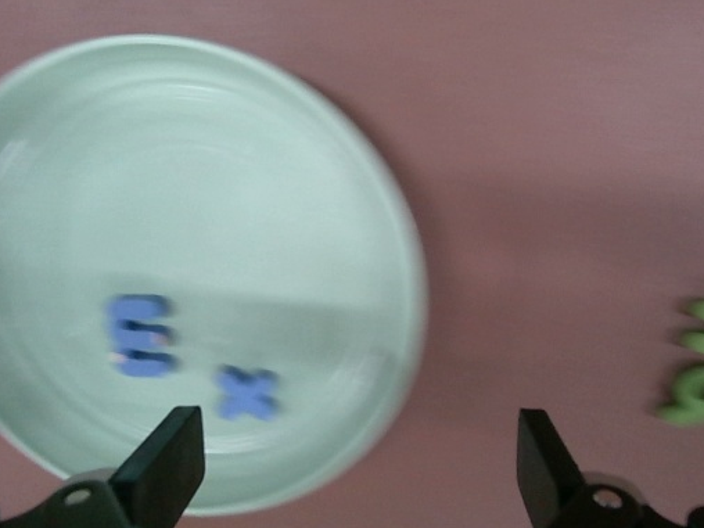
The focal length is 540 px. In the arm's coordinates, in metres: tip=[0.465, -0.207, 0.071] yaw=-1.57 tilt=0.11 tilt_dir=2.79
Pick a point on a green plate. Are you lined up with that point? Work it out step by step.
Green plate: at (165, 166)
Where the gripper would land: (375, 355)
Error right in the picture ≈ -0.086 m
Error up in the picture ≈ 0.080 m
Picture right, in the arm's axes = (cos(yaw), sin(yaw)) = (cos(-1.57), sin(-1.57)) = (0.001, -1.000)
Picture up, in the arm's axes = (-sin(yaw), cos(yaw)) = (1.000, 0.001)
Move = error right * picture right + error up * picture up = -0.086 * (0.001, -1.000) + 0.080 * (1.000, 0.001) = (0.080, 0.086) m
Goal = tip + move = (0.465, -0.207) + (0.080, 0.086) = (0.545, -0.121) m
Length of the move = sqrt(0.080^2 + 0.086^2) = 0.117 m
Lined up (within 0.02 m)? 0.117 >= 0.02, so no
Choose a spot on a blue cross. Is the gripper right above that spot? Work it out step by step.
Blue cross: at (245, 390)
Where the gripper would land: (375, 355)
Error right in the picture ≈ -0.058 m
Error up in the picture ≈ -0.019 m
Picture right, in the arm's axes = (cos(yaw), sin(yaw)) = (cos(-1.57), sin(-1.57)) = (0.001, -1.000)
Picture up, in the arm's axes = (-sin(yaw), cos(yaw)) = (1.000, 0.001)
Move = error right * picture right + error up * picture up = -0.058 * (0.001, -1.000) + (-0.019) * (1.000, 0.001) = (-0.019, 0.058) m
Goal = tip + move = (0.465, -0.207) + (-0.019, 0.058) = (0.446, -0.149) m
Length of the move = sqrt((-0.019)^2 + 0.058^2) = 0.061 m
Lined up (within 0.02 m)? 0.061 >= 0.02, so no
